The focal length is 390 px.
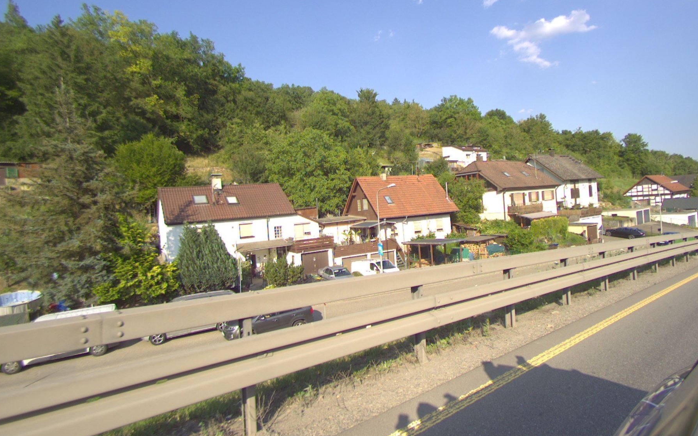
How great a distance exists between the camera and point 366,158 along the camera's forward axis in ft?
168

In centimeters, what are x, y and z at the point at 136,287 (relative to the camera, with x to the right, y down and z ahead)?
(-1142, 361, 2067)

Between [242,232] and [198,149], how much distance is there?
37892 millimetres

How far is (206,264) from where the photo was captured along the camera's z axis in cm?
2275

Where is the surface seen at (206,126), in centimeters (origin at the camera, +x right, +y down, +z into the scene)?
(-2417, -1498, 6477)

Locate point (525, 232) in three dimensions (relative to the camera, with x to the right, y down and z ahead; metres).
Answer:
(16.89, 1.29, 37.29)

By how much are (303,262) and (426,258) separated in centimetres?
1552

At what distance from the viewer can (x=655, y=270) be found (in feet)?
34.8

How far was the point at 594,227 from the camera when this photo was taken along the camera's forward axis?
48.3m

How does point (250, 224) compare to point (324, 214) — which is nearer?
point (250, 224)

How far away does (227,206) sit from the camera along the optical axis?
3315 centimetres

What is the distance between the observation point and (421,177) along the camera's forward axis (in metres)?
45.7

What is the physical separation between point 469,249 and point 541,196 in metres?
20.9

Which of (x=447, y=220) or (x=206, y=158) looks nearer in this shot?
(x=447, y=220)

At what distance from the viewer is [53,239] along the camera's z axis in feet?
70.5

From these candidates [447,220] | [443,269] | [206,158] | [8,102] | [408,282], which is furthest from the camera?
[206,158]

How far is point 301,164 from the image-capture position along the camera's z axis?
44979mm

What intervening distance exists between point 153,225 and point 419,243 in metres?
26.6

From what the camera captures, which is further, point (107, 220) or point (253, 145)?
point (253, 145)

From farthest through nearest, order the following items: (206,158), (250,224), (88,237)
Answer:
(206,158) → (250,224) → (88,237)

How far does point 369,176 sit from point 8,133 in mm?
43353

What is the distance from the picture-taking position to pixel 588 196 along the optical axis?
2760 inches

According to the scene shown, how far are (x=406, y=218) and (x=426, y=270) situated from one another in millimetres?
7603
